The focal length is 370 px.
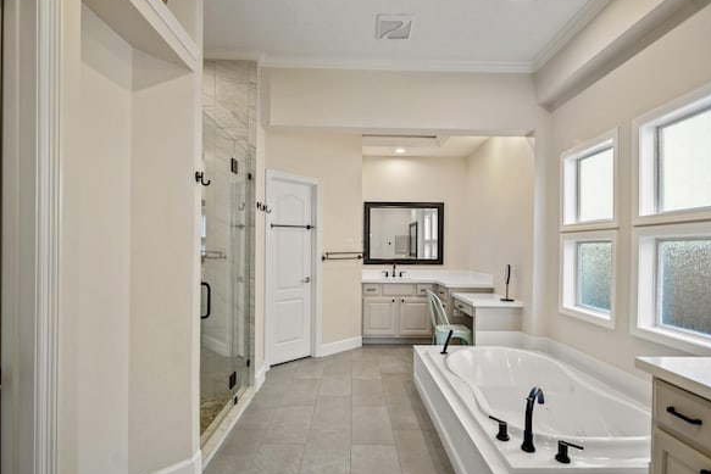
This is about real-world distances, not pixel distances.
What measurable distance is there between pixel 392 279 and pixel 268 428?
2536mm

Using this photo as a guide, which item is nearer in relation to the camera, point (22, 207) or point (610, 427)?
point (22, 207)

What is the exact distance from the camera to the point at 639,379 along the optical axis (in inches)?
84.3

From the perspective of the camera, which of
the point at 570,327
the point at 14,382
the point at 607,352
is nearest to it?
the point at 14,382

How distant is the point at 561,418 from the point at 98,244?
2921 mm

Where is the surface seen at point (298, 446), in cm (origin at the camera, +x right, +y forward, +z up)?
(-36, 232, -133)

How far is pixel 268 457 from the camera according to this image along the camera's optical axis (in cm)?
219

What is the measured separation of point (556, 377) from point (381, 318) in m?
2.35

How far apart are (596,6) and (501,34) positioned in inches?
24.2

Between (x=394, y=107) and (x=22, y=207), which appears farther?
(x=394, y=107)

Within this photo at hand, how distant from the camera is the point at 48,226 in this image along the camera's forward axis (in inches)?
41.9

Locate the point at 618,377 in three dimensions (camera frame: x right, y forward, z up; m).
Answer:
(1.70, 2.31, -0.90)

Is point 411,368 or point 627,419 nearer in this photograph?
point 627,419

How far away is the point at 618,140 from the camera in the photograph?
234cm

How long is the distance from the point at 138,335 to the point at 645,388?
110 inches

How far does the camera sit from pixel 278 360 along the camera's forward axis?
3866 mm

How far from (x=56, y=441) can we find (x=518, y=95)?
145 inches

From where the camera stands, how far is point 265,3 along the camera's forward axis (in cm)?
247

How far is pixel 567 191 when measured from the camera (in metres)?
2.99

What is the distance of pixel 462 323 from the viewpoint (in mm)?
4430

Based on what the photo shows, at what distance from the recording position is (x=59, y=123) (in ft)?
3.57

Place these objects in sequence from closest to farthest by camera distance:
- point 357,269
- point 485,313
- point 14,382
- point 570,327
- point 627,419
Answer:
point 14,382, point 627,419, point 570,327, point 485,313, point 357,269

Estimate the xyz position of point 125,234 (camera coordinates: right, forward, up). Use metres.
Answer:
(-1.10, 1.77, 0.01)
